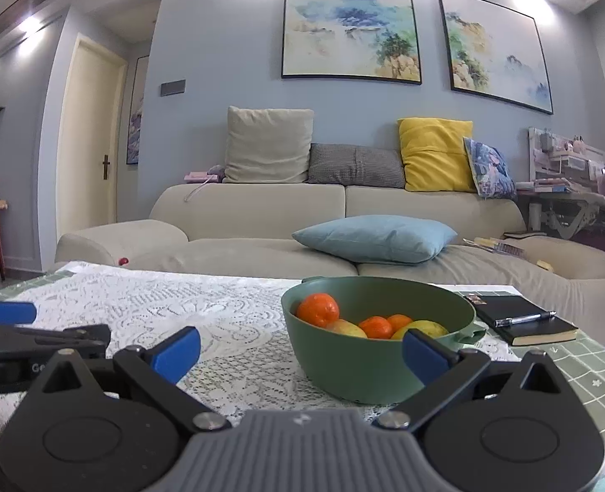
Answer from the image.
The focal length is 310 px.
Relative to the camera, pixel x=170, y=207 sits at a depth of 150.0 centimetres.
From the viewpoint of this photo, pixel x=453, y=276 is 77.5 centimetres away.
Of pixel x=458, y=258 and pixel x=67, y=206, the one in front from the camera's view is pixel x=458, y=258.
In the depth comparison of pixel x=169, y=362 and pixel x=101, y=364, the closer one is pixel x=101, y=364.
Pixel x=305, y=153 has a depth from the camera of 156.6 centimetres.
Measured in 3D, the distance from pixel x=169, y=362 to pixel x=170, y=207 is 155.8 centimetres.
